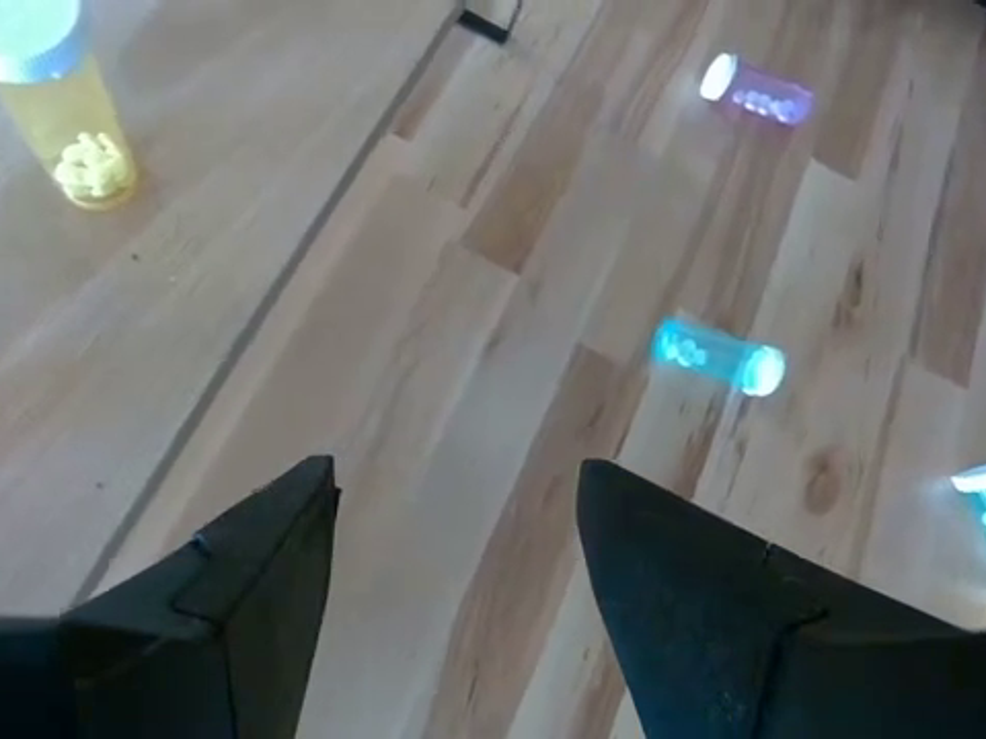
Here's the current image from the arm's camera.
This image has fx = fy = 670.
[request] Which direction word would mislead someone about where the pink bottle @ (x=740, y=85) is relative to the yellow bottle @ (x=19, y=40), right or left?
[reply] left
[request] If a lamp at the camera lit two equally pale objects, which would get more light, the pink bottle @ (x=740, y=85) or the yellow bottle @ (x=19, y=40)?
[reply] the yellow bottle
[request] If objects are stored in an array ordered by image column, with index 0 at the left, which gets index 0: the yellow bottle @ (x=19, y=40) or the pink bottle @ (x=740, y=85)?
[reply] the yellow bottle
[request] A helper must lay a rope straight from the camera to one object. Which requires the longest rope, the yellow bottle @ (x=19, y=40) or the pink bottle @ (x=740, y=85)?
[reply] the pink bottle
